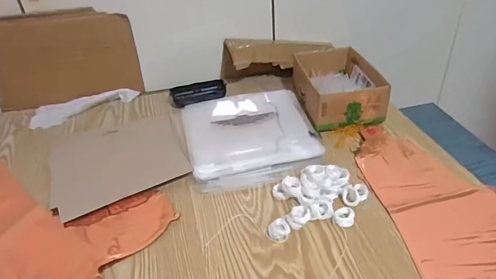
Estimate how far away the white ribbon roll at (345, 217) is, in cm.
49.7
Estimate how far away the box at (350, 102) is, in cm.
72.2
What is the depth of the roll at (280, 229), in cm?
49.1
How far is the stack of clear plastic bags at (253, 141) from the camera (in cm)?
67.8
